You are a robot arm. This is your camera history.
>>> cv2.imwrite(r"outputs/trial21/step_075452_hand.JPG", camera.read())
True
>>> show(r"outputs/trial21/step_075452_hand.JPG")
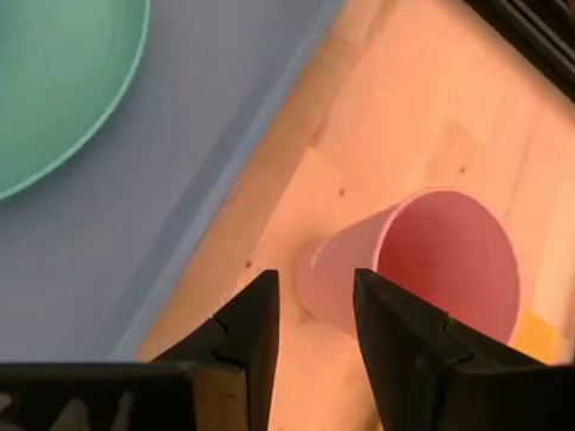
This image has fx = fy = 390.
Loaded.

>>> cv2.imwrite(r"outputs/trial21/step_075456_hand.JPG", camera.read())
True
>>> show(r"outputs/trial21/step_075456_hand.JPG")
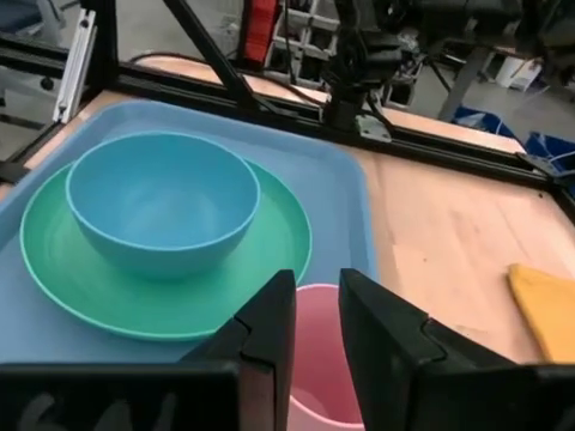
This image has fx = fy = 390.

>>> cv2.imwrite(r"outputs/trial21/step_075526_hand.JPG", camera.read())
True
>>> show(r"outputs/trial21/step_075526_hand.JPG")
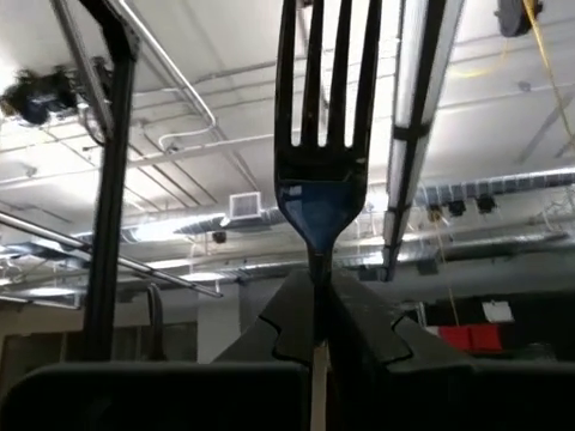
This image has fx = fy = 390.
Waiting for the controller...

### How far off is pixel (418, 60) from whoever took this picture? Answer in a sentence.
Pixel (418, 60) sits 1.441 metres from the camera.

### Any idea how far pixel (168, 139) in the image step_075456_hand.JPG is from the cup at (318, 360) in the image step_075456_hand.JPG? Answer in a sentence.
Pixel (168, 139) in the image step_075456_hand.JPG and the cup at (318, 360) in the image step_075456_hand.JPG are 0.234 metres apart.

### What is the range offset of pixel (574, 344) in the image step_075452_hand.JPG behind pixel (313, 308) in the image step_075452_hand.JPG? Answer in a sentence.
Pixel (574, 344) in the image step_075452_hand.JPG is farther from the camera than pixel (313, 308) in the image step_075452_hand.JPG by 0.110 metres.

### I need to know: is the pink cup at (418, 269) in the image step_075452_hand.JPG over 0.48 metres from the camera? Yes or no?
No

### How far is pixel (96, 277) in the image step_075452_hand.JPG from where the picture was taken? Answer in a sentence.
The photo places pixel (96, 277) in the image step_075452_hand.JPG at a depth of 0.204 metres.

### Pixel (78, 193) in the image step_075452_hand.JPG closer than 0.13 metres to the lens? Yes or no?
No

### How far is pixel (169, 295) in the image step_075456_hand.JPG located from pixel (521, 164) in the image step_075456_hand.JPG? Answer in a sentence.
The distance of pixel (169, 295) in the image step_075456_hand.JPG from pixel (521, 164) in the image step_075456_hand.JPG is about 0.620 metres.

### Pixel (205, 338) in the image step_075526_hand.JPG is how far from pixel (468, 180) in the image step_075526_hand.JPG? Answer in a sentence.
Between pixel (468, 180) in the image step_075526_hand.JPG and pixel (205, 338) in the image step_075526_hand.JPG, the distance is 3.709 metres.

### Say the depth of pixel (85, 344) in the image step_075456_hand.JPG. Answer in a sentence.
The z-distance from the camera to pixel (85, 344) in the image step_075456_hand.JPG is 0.278 metres.

